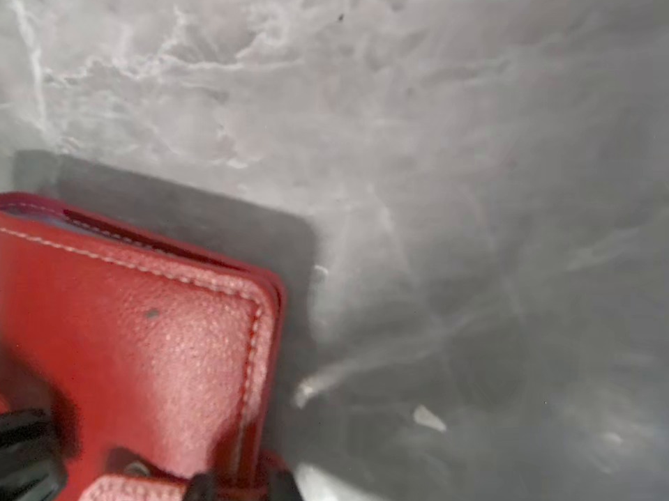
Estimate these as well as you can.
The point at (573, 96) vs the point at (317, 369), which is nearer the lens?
The point at (573, 96).
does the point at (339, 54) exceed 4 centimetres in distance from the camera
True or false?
True.
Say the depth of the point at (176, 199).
9.8 centimetres.
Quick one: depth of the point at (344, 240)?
9.3 centimetres.
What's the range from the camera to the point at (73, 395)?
9.9 centimetres.
